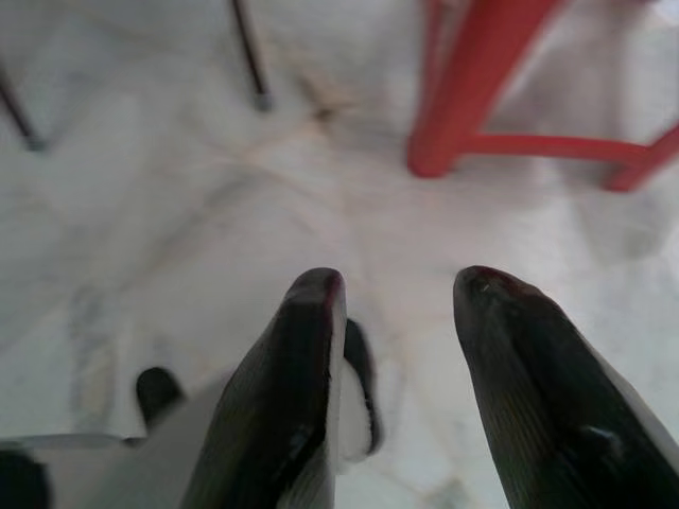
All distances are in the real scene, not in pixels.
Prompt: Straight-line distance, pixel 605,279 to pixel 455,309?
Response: 25.3 inches.

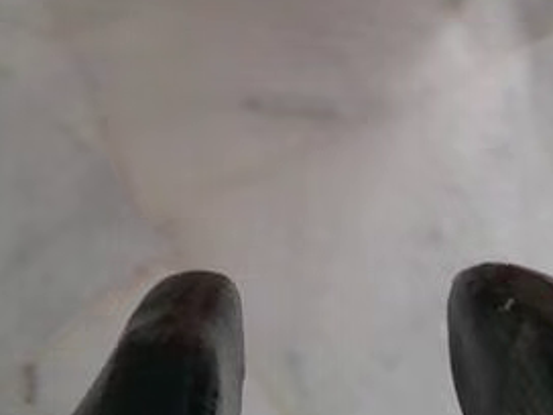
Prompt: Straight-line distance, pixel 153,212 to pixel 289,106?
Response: 6.0 inches.

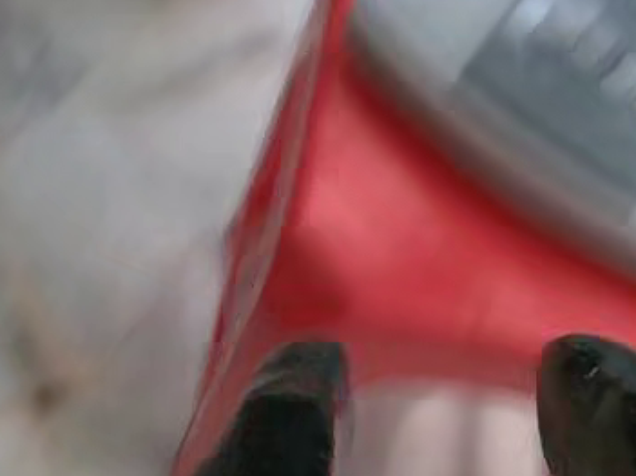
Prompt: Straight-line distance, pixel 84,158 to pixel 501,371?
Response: 25.3 inches.

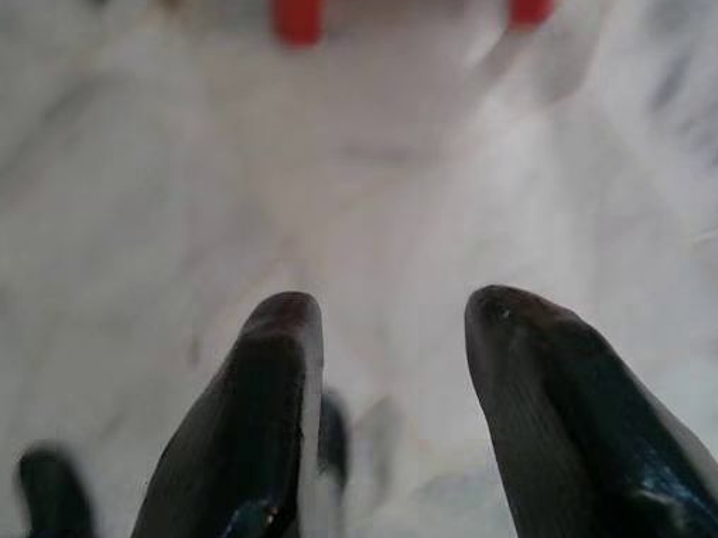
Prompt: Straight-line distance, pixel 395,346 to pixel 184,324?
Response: 10.0 inches.

